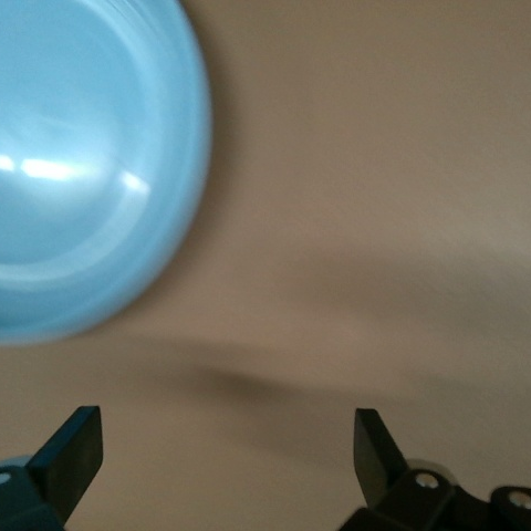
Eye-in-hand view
Before approaching the blue plate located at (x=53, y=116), how far must I move horizontally and vertically to be lined up? Answer: left: 8.9 centimeters / up: 13.3 centimeters
Tell me whether the jaws would still fall short of the blue plate once pushed 4 centimeters along their axis. Answer yes or no. Answer: yes
